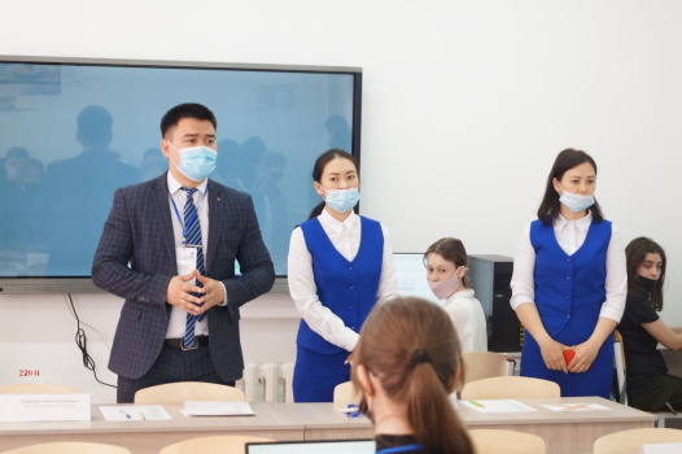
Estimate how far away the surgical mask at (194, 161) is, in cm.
537.0
